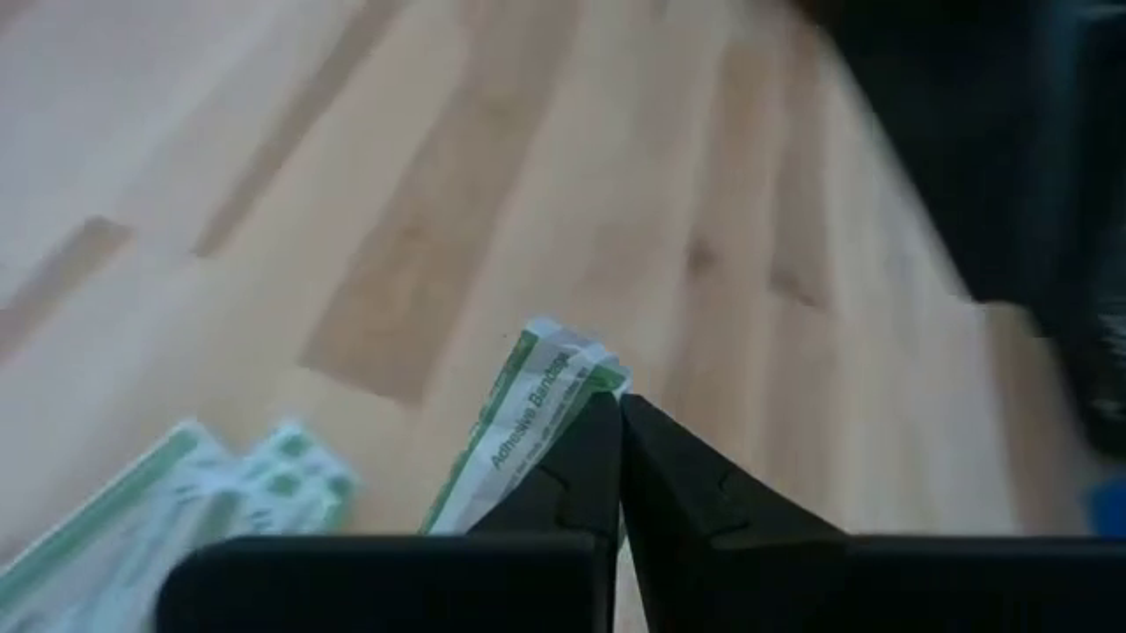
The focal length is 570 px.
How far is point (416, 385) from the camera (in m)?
0.208
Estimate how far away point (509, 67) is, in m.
0.302
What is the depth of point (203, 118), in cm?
23.6
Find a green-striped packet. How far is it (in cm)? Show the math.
Position in the image: (57, 574)
Opposite edges: (84, 505), (124, 552)
Apparent span = √((124 - 84)² + (552 - 505)²) = 62 px
Actual span ≈ 1.8 cm
Depth = focal length × actual span / apparent span = 570 × 1.8 / 62 = 16.5 cm
